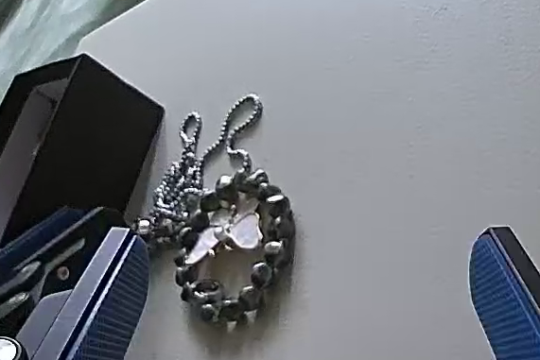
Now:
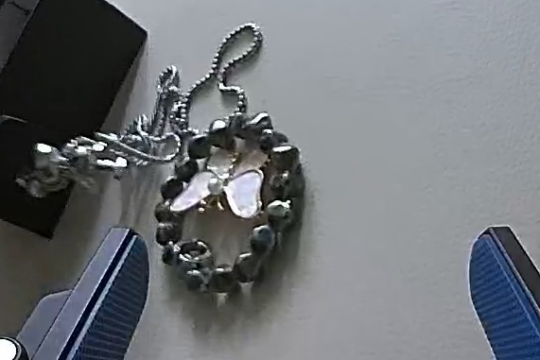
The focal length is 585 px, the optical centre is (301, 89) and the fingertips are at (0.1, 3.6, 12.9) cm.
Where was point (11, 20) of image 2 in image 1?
[41, 109]
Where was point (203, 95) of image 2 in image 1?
[214, 159]
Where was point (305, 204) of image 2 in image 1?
[296, 244]
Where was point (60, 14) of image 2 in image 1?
[85, 98]
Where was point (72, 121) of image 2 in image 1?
[101, 190]
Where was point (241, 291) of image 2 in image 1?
[247, 319]
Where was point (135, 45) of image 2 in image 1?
[154, 121]
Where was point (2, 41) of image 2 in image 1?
[33, 128]
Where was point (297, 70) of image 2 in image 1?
[290, 131]
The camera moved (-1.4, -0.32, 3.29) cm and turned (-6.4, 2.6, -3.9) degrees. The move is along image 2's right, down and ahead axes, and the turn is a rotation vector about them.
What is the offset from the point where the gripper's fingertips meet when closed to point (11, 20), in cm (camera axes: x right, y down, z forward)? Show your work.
Match in image 1: (41, 109)
Lens distortion: too large to triangulate
Estimated depth ≈ 31.4 cm
Right of the camera ≈ -17.2 cm
Down from the camera ≈ -4.1 cm
Offset = (right, down, depth) - fingertips = (-17.2, -4.1, 31.4) - (0.1, 3.6, 12.9) = (-17.3, -7.7, 18.5) cm
Would closing now pinch that exact spot? no
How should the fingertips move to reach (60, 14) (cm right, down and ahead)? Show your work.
Match in image 1: (85, 98)
Lens distortion: too large to triangulate
Estimated depth ≈ 24.5 cm
Right of the camera ≈ -10.8 cm
Down from the camera ≈ -3.3 cm
Offset = (right, down, depth) - fingertips = (-10.8, -3.3, 24.5) - (0.1, 3.6, 12.9) = (-10.9, -6.9, 11.6) cm
Would closing now pinch that exact spot? no
